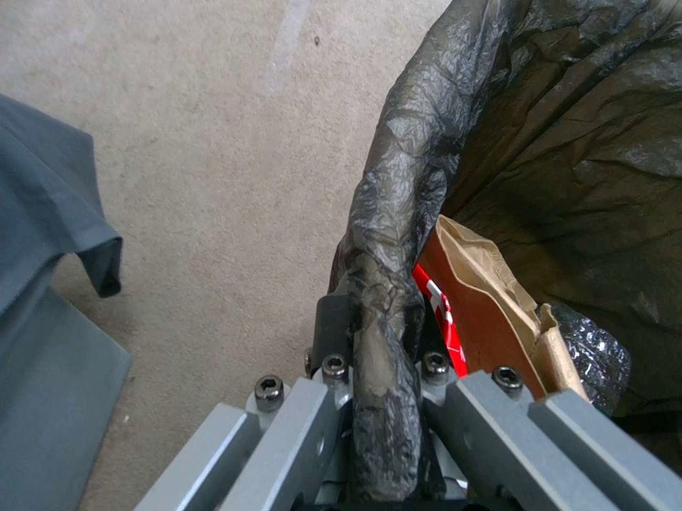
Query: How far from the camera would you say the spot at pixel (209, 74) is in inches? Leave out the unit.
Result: 24.3
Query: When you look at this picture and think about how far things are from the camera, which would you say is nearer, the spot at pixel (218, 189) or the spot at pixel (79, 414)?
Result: spot at pixel (79, 414)
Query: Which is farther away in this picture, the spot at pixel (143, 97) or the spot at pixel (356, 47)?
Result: spot at pixel (356, 47)
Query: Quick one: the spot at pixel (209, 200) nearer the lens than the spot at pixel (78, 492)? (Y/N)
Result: N
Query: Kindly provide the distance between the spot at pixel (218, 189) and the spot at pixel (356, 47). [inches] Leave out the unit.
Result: 14.3
